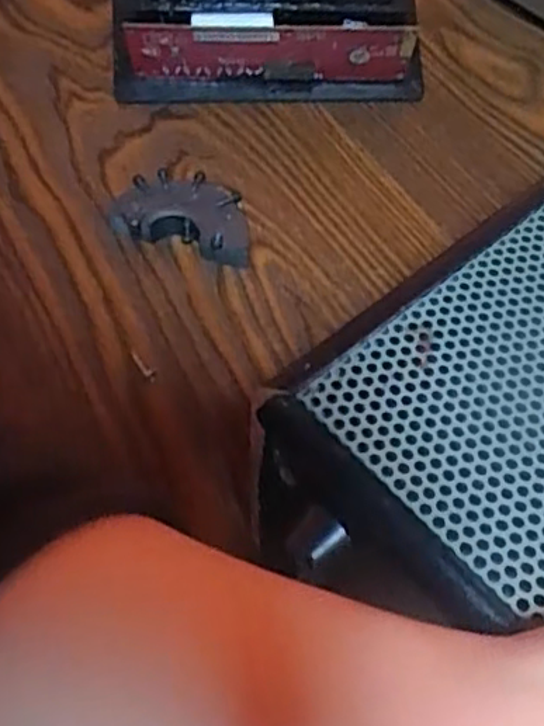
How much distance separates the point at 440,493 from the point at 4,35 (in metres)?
0.366

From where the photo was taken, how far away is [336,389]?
0.195 metres

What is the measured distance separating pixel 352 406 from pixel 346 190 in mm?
191

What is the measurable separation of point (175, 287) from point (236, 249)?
3.0cm

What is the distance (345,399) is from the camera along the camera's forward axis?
0.636 feet

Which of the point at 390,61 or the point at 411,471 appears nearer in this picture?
the point at 411,471

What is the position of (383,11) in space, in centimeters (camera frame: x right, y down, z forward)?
(5.0, -15.9, 35.0)

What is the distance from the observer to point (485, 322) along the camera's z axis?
0.682 ft

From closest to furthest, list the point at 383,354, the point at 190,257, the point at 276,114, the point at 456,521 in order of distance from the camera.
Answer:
1. the point at 456,521
2. the point at 383,354
3. the point at 190,257
4. the point at 276,114

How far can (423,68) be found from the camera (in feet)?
1.284

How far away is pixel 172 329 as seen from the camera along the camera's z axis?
32.5cm

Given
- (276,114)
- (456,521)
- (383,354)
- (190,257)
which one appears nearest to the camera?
(456,521)

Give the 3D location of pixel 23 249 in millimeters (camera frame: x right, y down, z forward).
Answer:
(-105, -49, 350)

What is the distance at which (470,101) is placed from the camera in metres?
0.388

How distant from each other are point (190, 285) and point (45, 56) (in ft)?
0.562

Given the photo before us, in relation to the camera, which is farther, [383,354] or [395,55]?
[395,55]

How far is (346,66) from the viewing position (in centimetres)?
37.6

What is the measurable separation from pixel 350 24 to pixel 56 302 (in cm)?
17.8

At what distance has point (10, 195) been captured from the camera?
0.363 metres

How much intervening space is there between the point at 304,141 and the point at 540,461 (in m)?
0.231

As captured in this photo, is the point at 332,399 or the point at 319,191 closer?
the point at 332,399

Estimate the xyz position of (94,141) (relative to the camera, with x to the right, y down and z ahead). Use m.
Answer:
(-0.083, -0.104, 0.380)

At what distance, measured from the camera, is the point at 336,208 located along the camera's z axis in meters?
0.357
